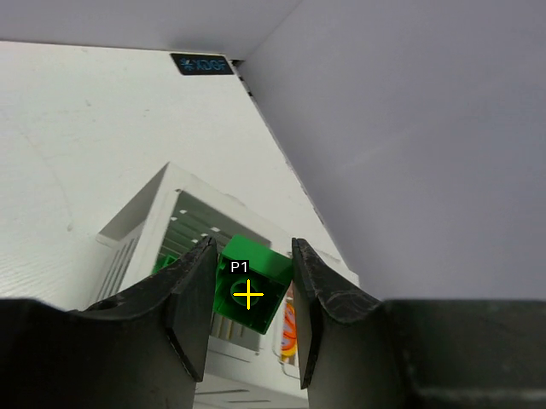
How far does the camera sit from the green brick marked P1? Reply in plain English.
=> Roughly 148mm from the viewpoint.
